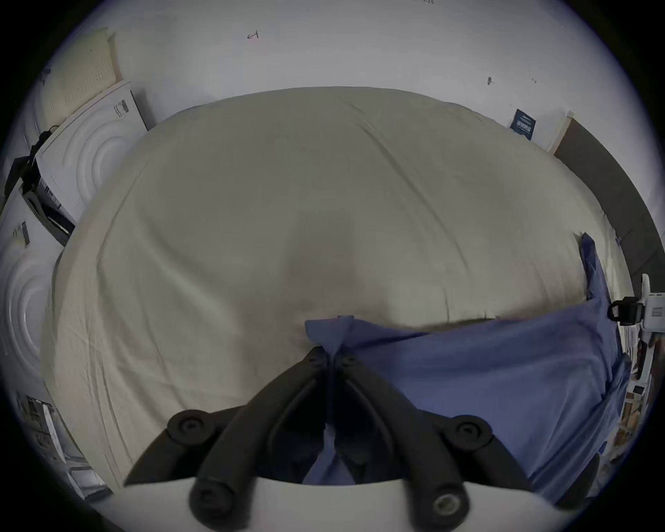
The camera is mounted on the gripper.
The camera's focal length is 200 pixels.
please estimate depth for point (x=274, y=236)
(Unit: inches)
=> Roughly 6.0 inches.
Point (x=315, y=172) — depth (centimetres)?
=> Roughly 19.2 centimetres.
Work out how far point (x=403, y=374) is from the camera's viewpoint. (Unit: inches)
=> Roughly 5.2 inches.
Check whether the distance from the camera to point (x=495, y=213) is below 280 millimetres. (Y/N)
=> Y.
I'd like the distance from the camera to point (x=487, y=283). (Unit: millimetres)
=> Roughly 133 millimetres.
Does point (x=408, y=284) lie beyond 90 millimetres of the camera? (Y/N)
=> Y.
